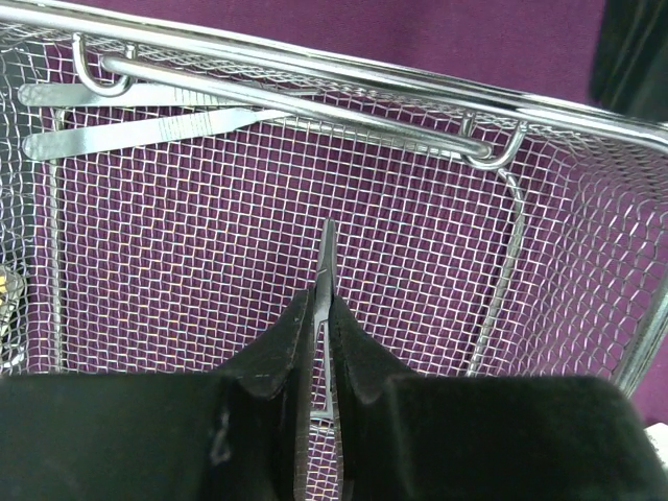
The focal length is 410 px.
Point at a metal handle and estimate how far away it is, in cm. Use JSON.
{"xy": [449, 143], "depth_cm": 11.1}
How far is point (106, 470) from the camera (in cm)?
2.9
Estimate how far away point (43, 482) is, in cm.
2.9
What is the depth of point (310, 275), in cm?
19.3
